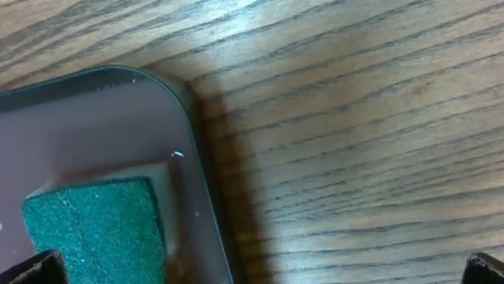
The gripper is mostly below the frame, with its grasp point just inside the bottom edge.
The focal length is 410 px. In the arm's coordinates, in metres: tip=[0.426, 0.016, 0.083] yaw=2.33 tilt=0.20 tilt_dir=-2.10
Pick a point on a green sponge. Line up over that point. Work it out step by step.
Green sponge: pixel (93, 221)
Spot straight below the gripper: (274, 154)
Offset right in the picture ≈ -0.070 m
Offset up in the picture ≈ -0.018 m
Picture right, in the arm's axes = (cos(yaw), sin(yaw)) = (cos(2.33), sin(2.33)) = (-0.688, 0.725)
Picture up, in the arm's axes = (-sin(yaw), cos(yaw)) = (-0.725, -0.688)
Move = offset right · picture right + offset up · picture up = -0.070 · (-0.688, 0.725) + (-0.018) · (-0.725, -0.688) = (0.061, -0.038) m
Goal = tip + move = (0.426, 0.016) + (0.061, -0.038) = (0.487, -0.022) m
Distance to move = √(0.061² + (-0.038)²) = 0.072 m
Lined up before the move (within 0.02 m)? 0.072 ≥ 0.02, so no
